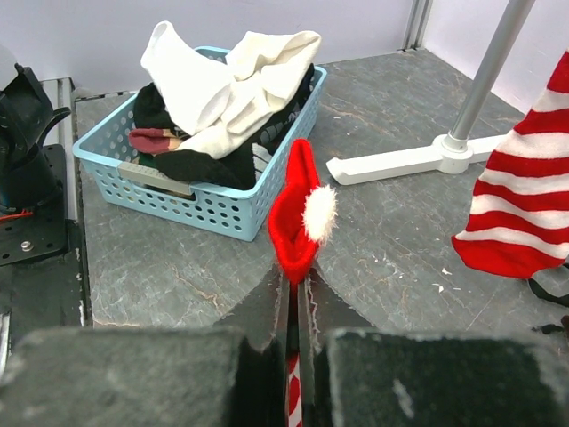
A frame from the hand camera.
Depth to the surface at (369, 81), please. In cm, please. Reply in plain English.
Somewhere near 71.2 centimeters.
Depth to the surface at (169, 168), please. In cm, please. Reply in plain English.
Somewhere near 36.3 centimeters.
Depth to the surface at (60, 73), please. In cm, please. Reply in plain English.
Somewhere near 67.7 centimeters.
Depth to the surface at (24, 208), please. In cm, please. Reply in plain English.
Somewhere near 43.5 centimeters.
